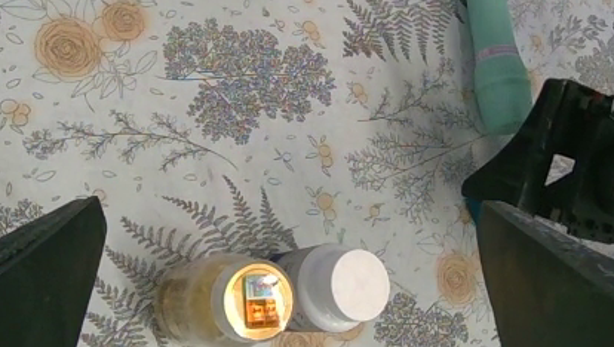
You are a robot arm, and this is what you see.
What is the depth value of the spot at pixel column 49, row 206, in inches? The spot at pixel column 49, row 206 sits about 14.3 inches away.
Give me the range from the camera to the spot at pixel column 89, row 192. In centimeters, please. Maybe 37.5 centimeters.
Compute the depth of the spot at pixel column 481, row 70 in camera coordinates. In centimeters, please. It's roughly 53.2 centimeters from the lens.
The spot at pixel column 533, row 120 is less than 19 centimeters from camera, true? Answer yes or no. no
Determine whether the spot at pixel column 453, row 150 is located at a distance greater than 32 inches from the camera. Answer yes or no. no
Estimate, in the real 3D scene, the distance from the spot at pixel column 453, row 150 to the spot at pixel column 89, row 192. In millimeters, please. That's roughly 292 millimeters.
